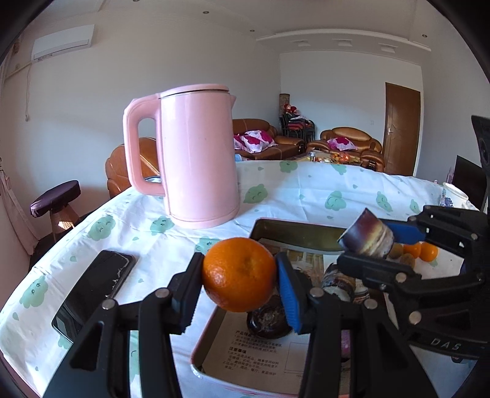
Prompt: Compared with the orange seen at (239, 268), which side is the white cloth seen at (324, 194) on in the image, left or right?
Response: right

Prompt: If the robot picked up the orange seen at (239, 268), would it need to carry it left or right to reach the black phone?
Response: left

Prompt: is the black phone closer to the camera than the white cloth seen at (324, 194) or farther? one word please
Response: closer

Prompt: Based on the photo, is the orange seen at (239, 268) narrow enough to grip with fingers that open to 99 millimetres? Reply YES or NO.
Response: YES

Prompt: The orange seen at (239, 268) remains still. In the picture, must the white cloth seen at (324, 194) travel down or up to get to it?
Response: down

